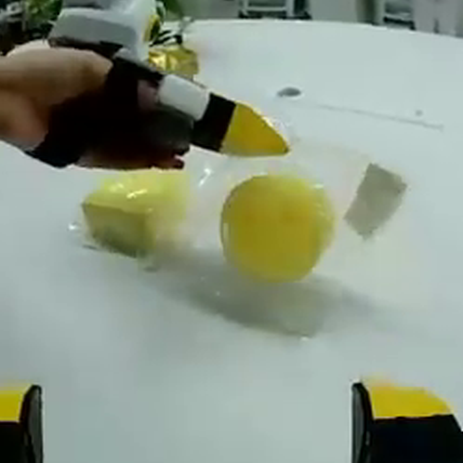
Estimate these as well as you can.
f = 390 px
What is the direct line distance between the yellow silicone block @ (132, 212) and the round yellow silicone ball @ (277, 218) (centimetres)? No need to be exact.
14 cm
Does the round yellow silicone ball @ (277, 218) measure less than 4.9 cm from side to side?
no
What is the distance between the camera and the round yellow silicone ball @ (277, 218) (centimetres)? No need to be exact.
27 cm
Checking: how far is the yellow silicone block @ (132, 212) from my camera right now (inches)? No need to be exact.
14 in
